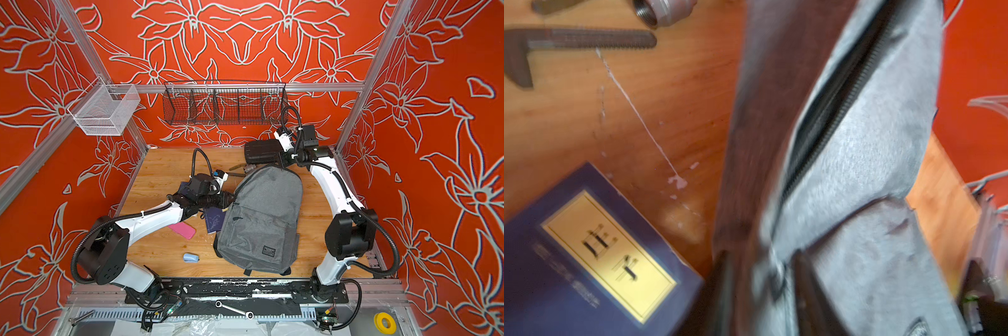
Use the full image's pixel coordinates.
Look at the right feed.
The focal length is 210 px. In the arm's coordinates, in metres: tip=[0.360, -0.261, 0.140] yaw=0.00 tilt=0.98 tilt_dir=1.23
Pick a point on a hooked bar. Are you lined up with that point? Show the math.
Hooked bar: at (577, 40)
Going straight down, the gripper lands at: (697, 255)
Error right in the image ≈ -0.134 m
Error up in the image ≈ 0.170 m
Image right, in the arm's axes = (cos(yaw), sin(yaw)) = (cos(0.00), sin(0.00)) = (1.000, 0.000)
Image up, in the arm's axes = (-sin(yaw), cos(yaw)) = (0.000, 1.000)
Move = error right × image right + error up × image up = -0.134 × (1.000, 0.000) + 0.170 × (0.000, 1.000) = (-0.134, 0.170) m
Target = tip + move = (0.360, -0.261) + (-0.134, 0.170) = (0.226, -0.091) m
Distance to move = √((-0.134)² + 0.170²) = 0.216 m
Lined up (within 0.02 m)? 0.216 ≥ 0.02, so no
